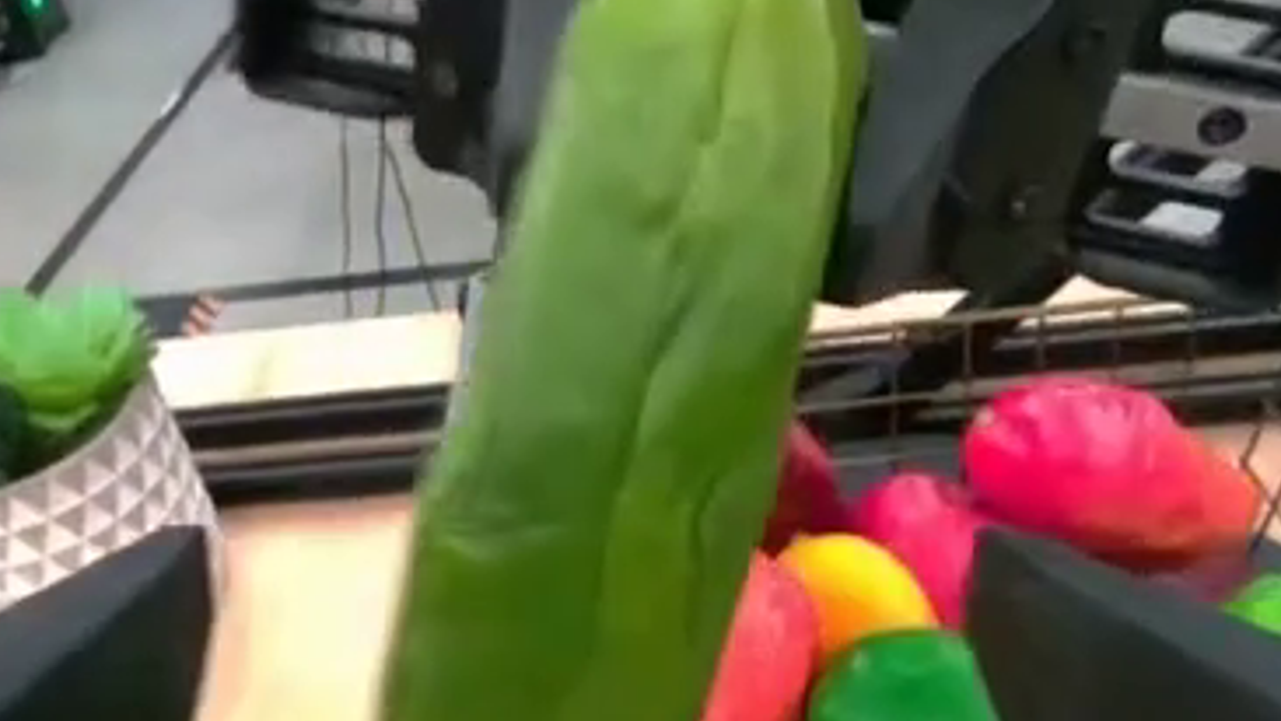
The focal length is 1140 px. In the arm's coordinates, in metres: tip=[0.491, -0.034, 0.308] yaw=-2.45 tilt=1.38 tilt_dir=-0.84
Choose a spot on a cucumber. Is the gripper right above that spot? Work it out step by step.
Cucumber: at (596, 484)
Going straight down, the gripper lands at: (582, 593)
Gap right in the image ≈ 0.004 m
Gap up in the image ≈ 0.000 m
Image right, in the arm's axes = (cos(yaw), sin(yaw)) = (cos(-2.45), sin(-2.45)) = (-0.770, -0.638)
Image up, in the arm's axes = (-sin(yaw), cos(yaw)) = (0.638, -0.770)
Move = gap right × image right + gap up × image up = 0.004 × (-0.770, -0.638) + 0.000 × (0.638, -0.770) = (-0.003, -0.003) m
Target = tip + move = (0.491, -0.034) + (-0.003, -0.003) = (0.488, -0.037) m
Distance to move = √((-0.003)² + (-0.003)²) = 0.004 m
Lined up (within 0.02 m)? 0.004 < 0.02, so yes
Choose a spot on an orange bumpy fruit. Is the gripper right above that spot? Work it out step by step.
Orange bumpy fruit: at (862, 582)
Going straight down, the gripper lands at: (582, 593)
Gap right in the image ≈ 0.084 m
Gap up in the image ≈ 0.200 m
Image right, in the arm's axes = (cos(yaw), sin(yaw)) = (cos(-2.45), sin(-2.45)) = (-0.770, -0.638)
Image up, in the arm's axes = (-sin(yaw), cos(yaw)) = (0.638, -0.770)
Move = gap right × image right + gap up × image up = 0.084 × (-0.770, -0.638) + 0.200 × (0.638, -0.770) = (0.063, -0.208) m
Target = tip + move = (0.491, -0.034) + (0.063, -0.208) = (0.554, -0.242) m
Distance to move = √(0.063² + (-0.208)²) = 0.217 m
Lined up (within 0.02 m)? 0.217 ≥ 0.02, so no
